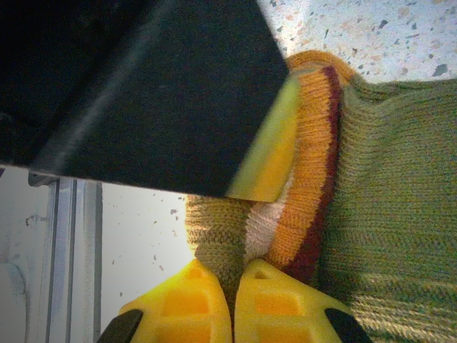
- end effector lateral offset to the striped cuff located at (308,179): right 0.024 m
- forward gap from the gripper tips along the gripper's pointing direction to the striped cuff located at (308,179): 0.012 m
